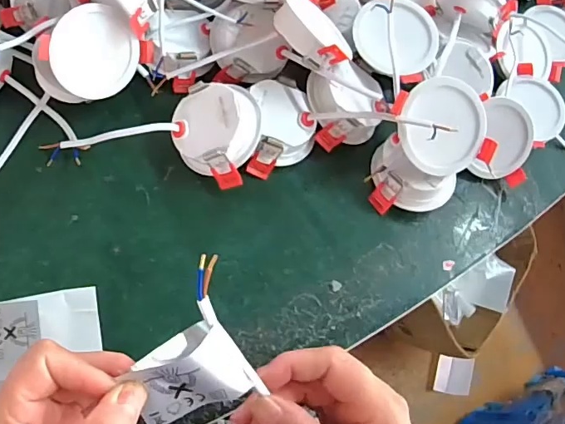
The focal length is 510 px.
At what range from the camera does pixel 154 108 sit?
1.332ft

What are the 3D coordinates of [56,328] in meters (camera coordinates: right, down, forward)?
(-0.157, 0.085, 0.329)

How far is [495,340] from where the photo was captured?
47.89 inches

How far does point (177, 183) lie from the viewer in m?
0.389

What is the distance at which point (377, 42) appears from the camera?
1.326 feet

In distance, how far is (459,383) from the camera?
1144mm

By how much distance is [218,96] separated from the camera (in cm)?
36.7

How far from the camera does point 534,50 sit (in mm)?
465

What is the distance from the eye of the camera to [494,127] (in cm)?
40.3

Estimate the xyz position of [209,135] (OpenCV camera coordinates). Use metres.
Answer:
(-0.053, -0.055, 0.366)

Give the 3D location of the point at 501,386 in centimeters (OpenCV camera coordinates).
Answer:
(57.7, 43.6, 116.8)

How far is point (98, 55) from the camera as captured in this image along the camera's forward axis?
1.146 ft
